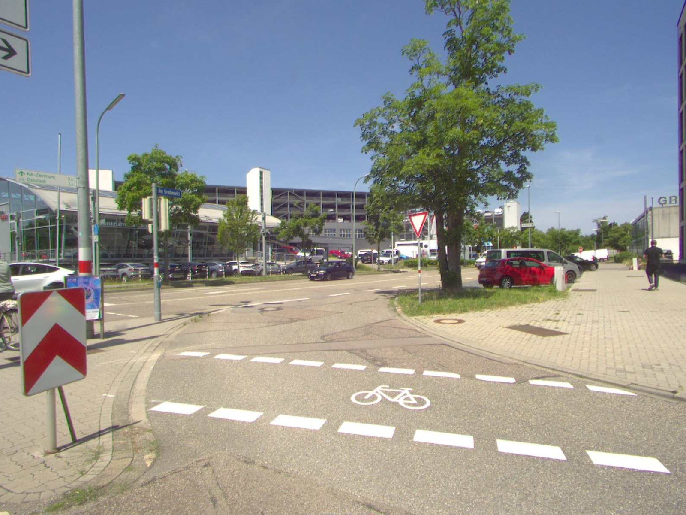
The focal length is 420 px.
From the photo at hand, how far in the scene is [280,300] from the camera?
16558mm

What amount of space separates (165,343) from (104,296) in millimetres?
1734

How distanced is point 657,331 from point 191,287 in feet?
70.8

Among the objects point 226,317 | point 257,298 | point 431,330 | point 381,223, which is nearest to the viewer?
point 431,330

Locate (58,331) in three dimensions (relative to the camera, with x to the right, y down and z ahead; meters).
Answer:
(-2.27, 0.57, 3.28)

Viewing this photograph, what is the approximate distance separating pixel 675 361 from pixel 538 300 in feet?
25.7

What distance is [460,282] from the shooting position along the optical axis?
50.9ft

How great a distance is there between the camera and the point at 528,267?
1970 cm

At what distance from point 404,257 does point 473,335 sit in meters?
57.4

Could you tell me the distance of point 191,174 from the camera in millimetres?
24962

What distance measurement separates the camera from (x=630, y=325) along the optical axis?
9.29m

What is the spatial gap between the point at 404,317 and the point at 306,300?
19.7 ft

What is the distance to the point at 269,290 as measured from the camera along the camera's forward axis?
22141 millimetres

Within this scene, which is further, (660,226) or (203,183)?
(660,226)

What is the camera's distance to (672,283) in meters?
20.7

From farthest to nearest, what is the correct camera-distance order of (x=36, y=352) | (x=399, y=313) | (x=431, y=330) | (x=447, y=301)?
1. (x=447, y=301)
2. (x=399, y=313)
3. (x=431, y=330)
4. (x=36, y=352)

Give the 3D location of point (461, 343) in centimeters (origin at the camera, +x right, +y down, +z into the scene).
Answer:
(229, 162, 824)

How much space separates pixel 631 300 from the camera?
13700mm

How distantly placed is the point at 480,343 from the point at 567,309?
539 centimetres

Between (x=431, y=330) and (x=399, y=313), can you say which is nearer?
(x=431, y=330)

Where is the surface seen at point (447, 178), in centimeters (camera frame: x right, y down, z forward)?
(339, -247, 1383)

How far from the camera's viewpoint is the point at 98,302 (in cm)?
843

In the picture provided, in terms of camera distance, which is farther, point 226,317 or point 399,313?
point 399,313
